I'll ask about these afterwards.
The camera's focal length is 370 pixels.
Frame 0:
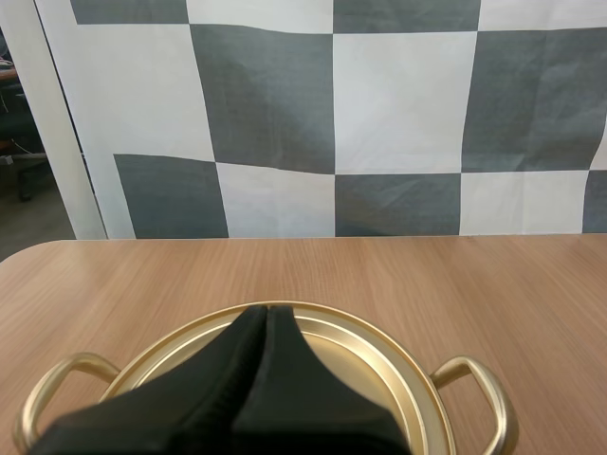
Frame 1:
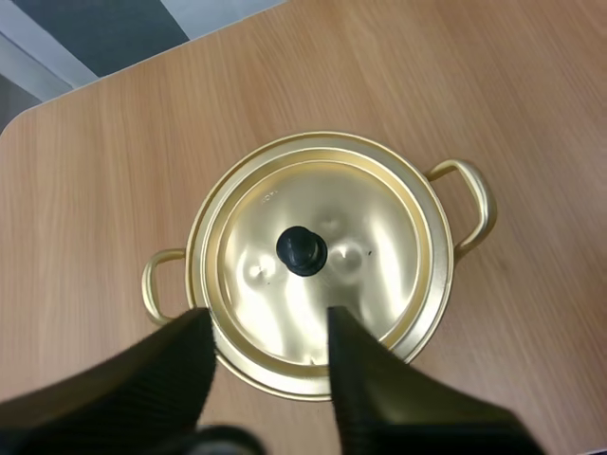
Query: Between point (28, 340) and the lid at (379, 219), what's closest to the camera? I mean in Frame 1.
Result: lid at (379, 219)
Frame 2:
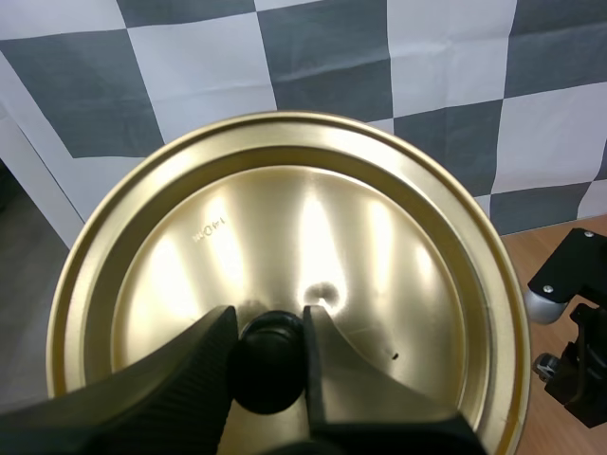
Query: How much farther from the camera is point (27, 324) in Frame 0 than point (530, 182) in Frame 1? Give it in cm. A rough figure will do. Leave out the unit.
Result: 5
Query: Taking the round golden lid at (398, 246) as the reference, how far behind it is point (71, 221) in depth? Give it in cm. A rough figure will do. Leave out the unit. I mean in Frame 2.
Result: 42
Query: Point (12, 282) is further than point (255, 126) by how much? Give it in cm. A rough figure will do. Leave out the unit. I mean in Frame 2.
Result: 160
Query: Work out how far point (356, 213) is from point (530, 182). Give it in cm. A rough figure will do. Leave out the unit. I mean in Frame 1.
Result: 15
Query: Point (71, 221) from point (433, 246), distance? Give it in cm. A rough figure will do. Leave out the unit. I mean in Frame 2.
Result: 60
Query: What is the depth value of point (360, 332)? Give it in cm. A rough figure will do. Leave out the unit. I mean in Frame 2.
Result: 15
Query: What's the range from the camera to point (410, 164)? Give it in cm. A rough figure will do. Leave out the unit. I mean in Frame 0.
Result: 45
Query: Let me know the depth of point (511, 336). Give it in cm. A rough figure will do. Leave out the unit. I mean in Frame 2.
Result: 14
